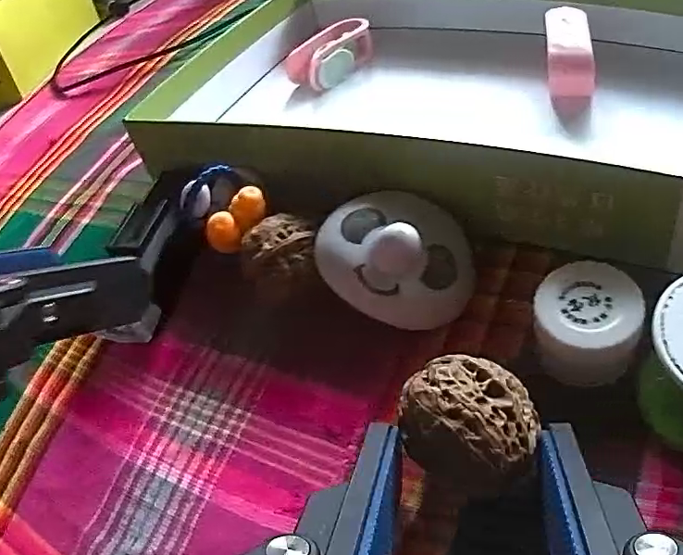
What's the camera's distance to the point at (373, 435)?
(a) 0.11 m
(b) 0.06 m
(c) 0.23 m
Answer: (a) 0.11 m
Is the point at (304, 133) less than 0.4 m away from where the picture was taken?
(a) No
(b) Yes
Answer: (b) Yes
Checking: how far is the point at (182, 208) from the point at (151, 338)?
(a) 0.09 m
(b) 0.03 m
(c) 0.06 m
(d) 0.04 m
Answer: (d) 0.04 m
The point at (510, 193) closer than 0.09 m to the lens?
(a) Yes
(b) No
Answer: (b) No
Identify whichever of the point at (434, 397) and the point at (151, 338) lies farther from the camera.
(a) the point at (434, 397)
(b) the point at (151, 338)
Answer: (b) the point at (151, 338)
